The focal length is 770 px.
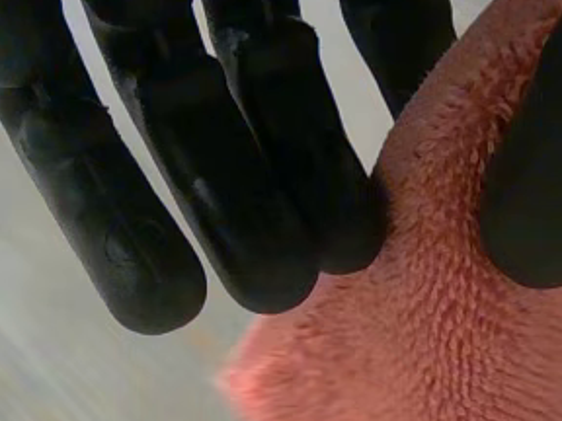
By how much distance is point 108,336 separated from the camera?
0.618m

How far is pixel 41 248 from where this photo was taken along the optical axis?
626 millimetres

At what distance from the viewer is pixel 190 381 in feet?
2.014

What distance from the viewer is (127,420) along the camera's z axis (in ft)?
2.009
